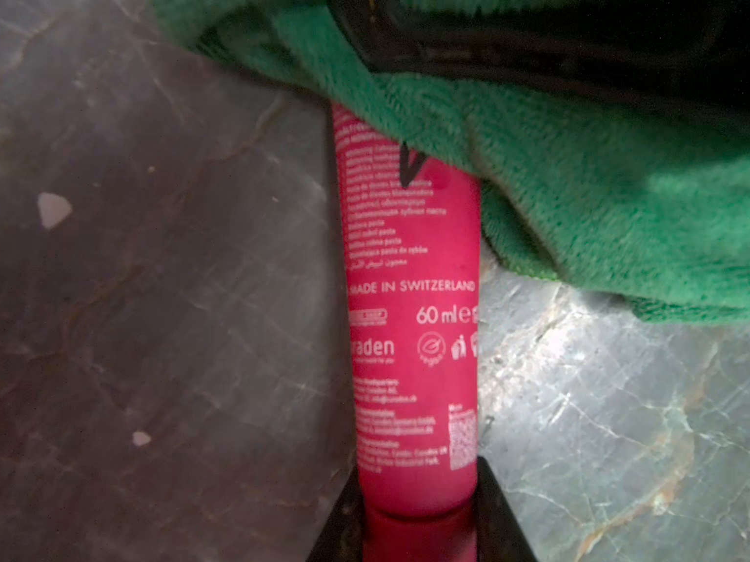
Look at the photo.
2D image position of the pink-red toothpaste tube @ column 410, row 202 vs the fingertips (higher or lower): higher
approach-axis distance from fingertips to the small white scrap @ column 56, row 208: 3 centimeters
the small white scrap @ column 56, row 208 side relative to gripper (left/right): left
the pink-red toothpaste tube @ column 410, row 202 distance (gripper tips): 7 centimeters
